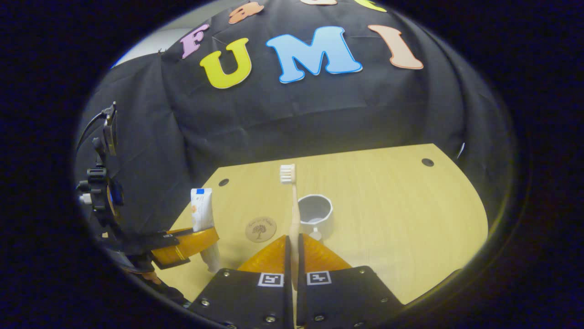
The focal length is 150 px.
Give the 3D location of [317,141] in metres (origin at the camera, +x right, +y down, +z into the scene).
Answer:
(0.118, -0.147, 0.682)

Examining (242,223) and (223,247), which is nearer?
(223,247)

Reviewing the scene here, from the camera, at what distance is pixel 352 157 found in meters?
0.53

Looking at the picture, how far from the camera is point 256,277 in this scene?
0.207 feet

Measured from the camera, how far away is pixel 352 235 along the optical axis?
0.903 ft

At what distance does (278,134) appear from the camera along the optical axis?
2.348ft

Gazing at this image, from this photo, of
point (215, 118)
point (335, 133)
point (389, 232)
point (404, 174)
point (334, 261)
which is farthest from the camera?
point (215, 118)

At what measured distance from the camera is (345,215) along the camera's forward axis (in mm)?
329

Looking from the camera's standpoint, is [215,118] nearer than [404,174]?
No

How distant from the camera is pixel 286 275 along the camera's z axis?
0.07 metres

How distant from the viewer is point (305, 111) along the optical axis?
2.020 ft

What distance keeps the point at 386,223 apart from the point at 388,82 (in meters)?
0.59

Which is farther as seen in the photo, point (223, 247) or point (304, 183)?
point (304, 183)

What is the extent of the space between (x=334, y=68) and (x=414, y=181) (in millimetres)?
571

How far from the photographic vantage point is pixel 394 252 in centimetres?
19.8

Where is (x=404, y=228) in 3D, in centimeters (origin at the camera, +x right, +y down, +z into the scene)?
(25.4, 15.5, 23.7)

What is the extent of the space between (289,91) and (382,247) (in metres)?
0.71

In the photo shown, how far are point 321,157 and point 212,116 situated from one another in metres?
0.69

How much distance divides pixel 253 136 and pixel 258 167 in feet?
0.75

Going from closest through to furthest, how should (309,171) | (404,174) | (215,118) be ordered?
(404,174)
(309,171)
(215,118)

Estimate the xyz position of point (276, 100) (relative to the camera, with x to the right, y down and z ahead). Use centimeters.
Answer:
(-7.7, -36.0, 61.9)

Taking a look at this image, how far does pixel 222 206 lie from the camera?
46.1 centimetres

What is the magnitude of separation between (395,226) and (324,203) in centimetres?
18.9
